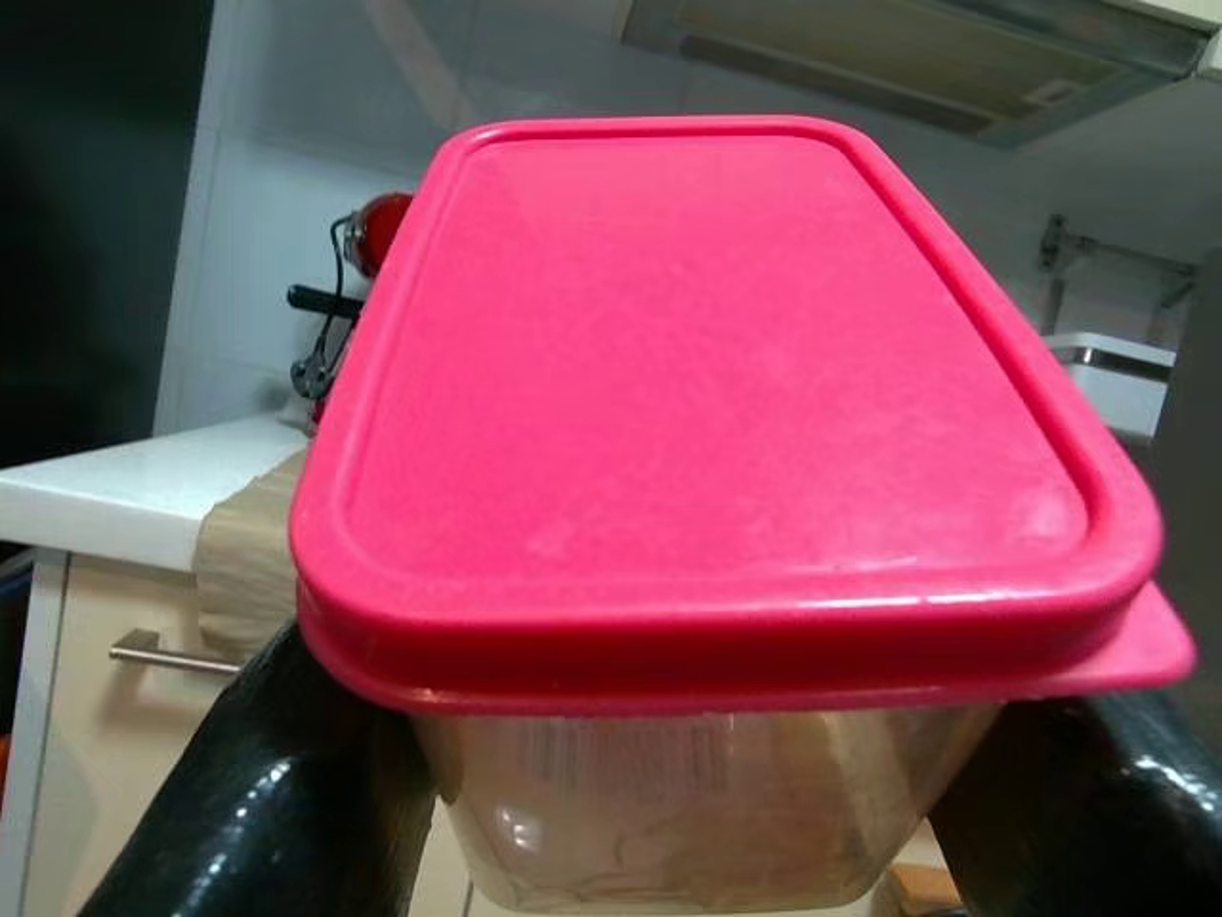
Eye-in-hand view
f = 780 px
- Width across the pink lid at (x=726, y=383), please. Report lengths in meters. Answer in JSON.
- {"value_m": 0.059}
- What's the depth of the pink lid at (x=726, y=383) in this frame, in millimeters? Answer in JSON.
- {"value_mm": 62}
